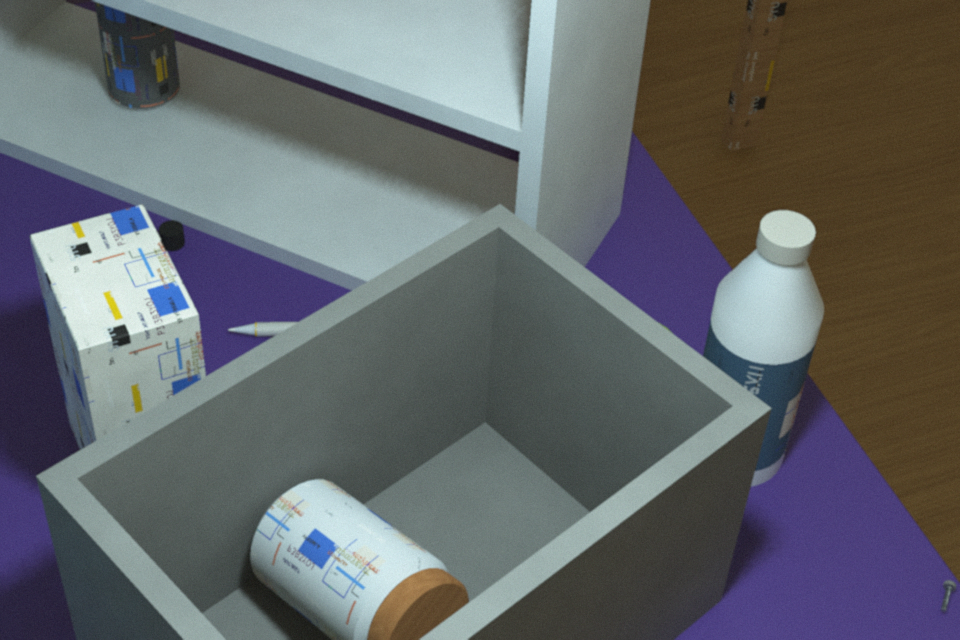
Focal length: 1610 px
Which one is more distant from the lens: the cap at (172, 235) or the box at (116, 320)? Tell me briefly. That would be the cap.
Measured from the camera, is point (374, 273) farther than the bottle at (769, 327)? Answer yes or no. Yes.
The cap at (172, 235) is how far from the bottle at (769, 327)? No need to be exact. Tell me briefly. About 0.43 m, straight-line.
